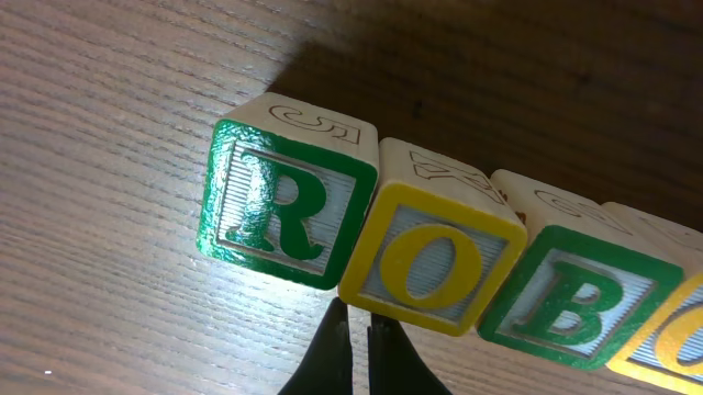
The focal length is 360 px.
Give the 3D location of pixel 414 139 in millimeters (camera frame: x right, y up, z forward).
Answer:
(17, 14, 90)

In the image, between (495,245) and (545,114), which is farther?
(545,114)

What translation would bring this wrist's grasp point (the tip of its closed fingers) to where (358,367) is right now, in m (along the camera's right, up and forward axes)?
(0.004, -0.025, 0.030)

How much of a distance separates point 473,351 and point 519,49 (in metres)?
0.09

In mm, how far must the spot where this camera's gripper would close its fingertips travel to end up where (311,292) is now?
21

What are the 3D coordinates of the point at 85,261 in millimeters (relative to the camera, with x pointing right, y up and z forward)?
(-84, -21, 113)

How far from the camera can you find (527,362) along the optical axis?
0.389 feet

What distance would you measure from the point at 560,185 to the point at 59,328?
17.0 centimetres

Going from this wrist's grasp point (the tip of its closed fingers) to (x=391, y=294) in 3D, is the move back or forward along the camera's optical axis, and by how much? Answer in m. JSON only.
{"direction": "back", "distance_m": 0.024}

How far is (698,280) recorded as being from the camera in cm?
6.7

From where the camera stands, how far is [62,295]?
12.0 cm

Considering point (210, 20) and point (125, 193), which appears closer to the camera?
point (210, 20)

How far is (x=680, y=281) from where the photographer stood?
6.7 cm

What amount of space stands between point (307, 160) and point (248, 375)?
0.10 metres

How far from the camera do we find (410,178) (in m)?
0.07

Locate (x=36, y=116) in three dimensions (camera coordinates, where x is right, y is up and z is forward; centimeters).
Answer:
(-8.3, 2.1, 9.4)

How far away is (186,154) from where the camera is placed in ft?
0.32

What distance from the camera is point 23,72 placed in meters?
0.09

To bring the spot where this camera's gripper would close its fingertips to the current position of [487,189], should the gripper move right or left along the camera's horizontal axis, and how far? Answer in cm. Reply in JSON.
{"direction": "right", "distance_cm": 3.0}

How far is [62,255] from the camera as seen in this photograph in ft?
0.37

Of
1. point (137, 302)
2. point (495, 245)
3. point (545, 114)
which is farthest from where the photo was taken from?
point (137, 302)

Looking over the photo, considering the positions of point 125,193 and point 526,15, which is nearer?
point 526,15

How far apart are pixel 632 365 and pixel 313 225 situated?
76 mm

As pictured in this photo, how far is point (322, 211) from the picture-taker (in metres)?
0.07

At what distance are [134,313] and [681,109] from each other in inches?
6.60

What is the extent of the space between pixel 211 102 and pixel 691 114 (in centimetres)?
11.6

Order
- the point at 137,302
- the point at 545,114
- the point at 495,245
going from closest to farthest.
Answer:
the point at 495,245 < the point at 545,114 < the point at 137,302
